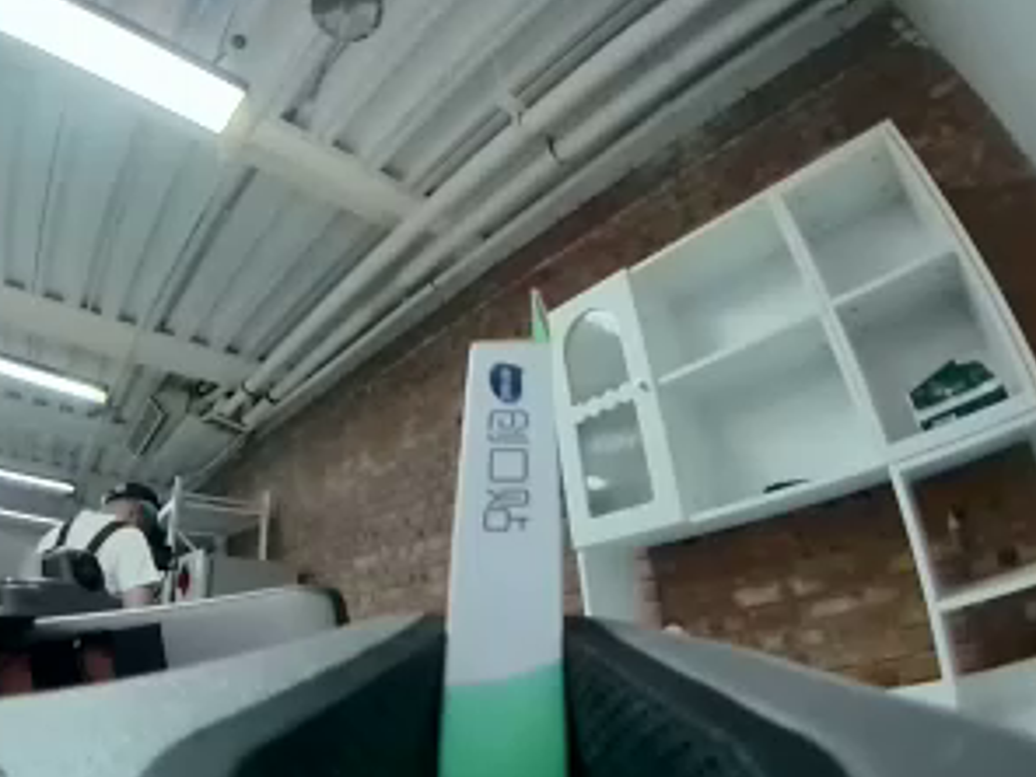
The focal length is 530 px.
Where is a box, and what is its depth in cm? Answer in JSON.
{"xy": [502, 579], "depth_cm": 10.7}
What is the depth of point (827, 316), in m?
0.98
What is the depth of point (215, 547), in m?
3.71
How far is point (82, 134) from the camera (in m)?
1.80
